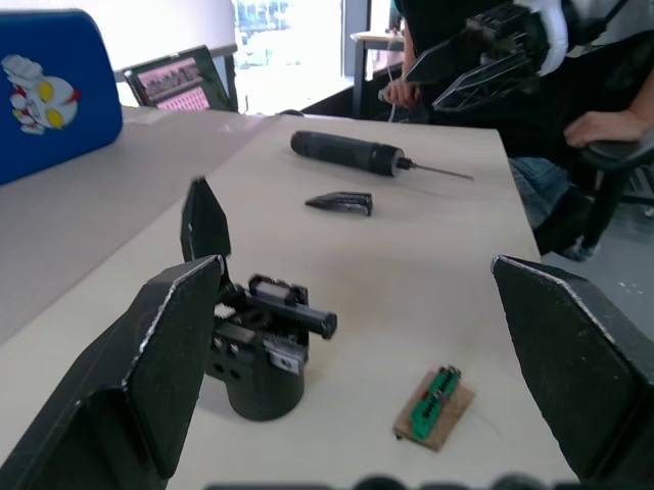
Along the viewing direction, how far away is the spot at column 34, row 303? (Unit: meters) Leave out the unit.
0.331
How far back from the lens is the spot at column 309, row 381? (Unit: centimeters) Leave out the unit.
26.0
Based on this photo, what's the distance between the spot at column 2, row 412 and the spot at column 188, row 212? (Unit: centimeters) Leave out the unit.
19.2
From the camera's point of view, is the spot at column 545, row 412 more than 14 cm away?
no
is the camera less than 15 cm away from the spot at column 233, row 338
no
